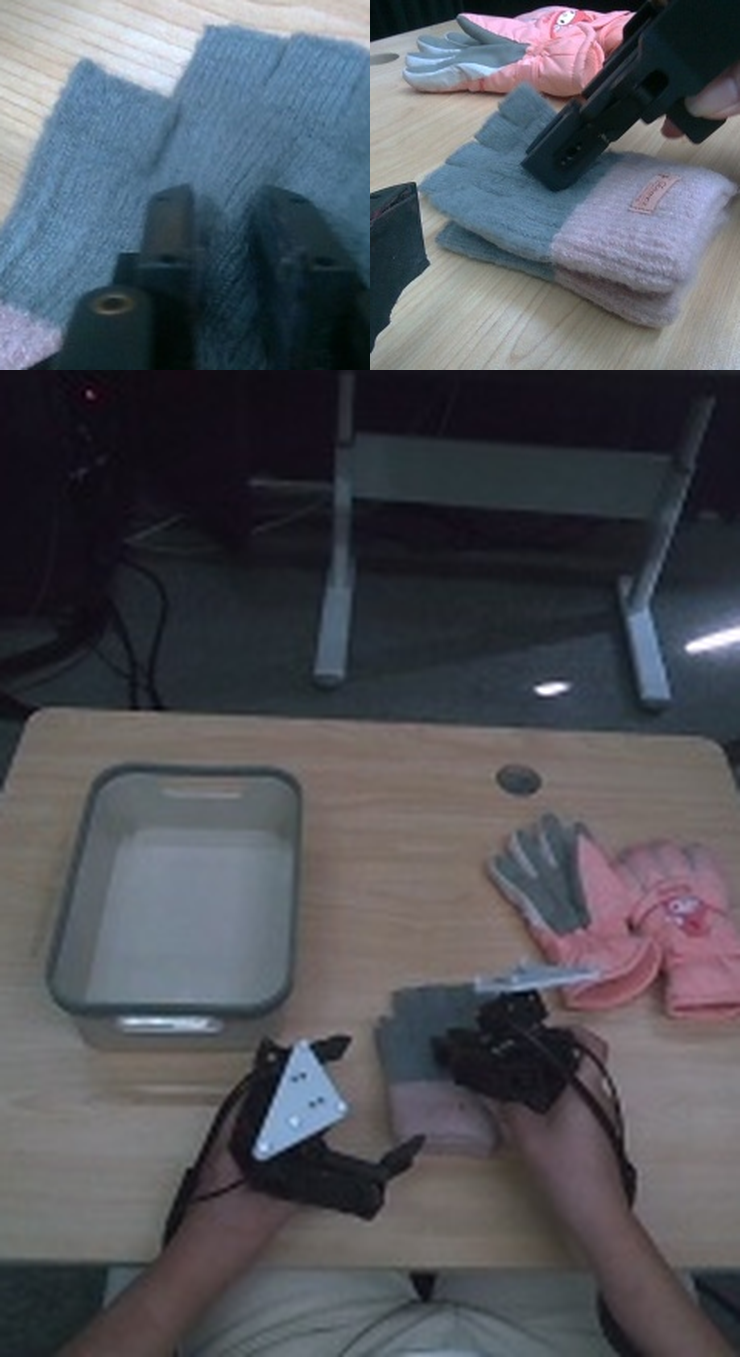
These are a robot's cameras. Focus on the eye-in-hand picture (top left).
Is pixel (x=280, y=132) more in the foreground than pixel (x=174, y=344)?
No

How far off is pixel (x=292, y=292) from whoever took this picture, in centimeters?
7.7 centimeters

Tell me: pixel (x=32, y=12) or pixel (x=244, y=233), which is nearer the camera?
Pixel (x=244, y=233)

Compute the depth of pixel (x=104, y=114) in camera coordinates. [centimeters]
13.5 centimeters

